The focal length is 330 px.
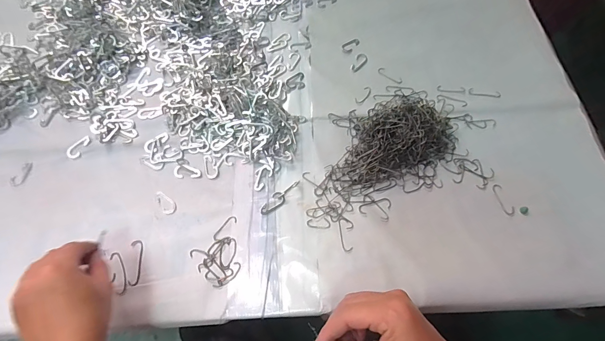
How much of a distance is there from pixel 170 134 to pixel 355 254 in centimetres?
30.5

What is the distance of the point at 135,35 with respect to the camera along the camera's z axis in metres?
0.552

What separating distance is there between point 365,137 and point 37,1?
644mm

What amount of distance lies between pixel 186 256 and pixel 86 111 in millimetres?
281

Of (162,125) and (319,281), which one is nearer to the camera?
(319,281)

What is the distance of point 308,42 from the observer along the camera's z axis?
54.0 centimetres

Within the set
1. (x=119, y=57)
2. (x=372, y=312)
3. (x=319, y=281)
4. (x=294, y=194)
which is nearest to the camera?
(x=372, y=312)

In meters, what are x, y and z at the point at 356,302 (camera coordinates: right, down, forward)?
(0.044, 0.107, 0.264)

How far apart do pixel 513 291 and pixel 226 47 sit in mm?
525

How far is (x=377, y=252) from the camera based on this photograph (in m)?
0.395

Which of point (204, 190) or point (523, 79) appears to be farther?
point (523, 79)

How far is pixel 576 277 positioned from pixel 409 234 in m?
0.205

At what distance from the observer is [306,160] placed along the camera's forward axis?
450 millimetres

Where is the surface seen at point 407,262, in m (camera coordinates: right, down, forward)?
(0.125, 0.110, 0.389)

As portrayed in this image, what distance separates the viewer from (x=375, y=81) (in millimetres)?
502

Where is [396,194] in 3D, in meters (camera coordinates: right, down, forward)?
(0.123, 0.032, 0.427)

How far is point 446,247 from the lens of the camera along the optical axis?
1.301 feet

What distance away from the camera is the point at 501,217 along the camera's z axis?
1.356 feet

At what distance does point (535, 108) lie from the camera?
47.7 centimetres

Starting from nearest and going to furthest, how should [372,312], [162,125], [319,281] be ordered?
[372,312], [319,281], [162,125]

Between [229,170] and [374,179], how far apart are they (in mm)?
197

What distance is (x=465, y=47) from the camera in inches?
19.78

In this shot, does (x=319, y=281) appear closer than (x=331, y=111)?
Yes
